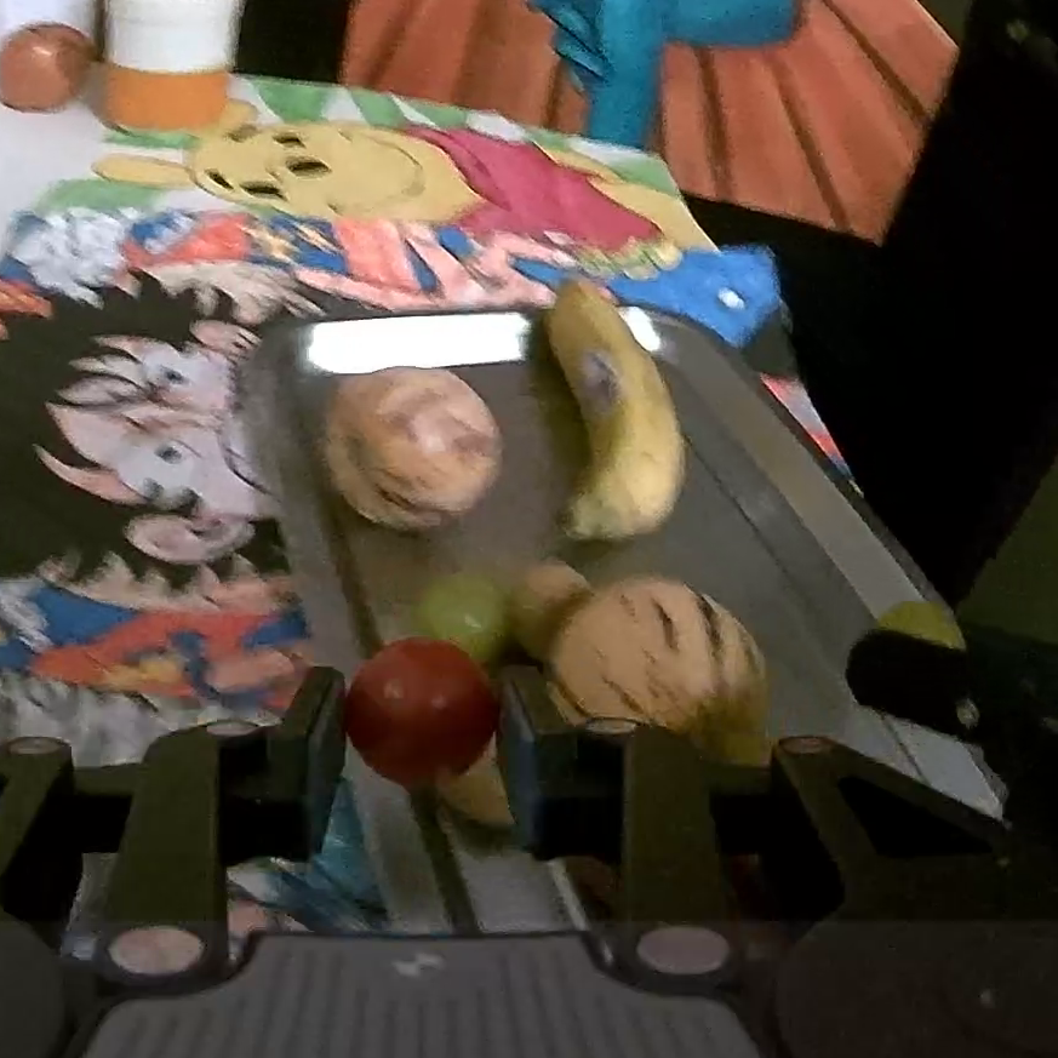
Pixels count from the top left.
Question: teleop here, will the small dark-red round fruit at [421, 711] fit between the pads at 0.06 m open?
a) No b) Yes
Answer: b

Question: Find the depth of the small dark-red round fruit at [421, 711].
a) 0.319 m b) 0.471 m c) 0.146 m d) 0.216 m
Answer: c

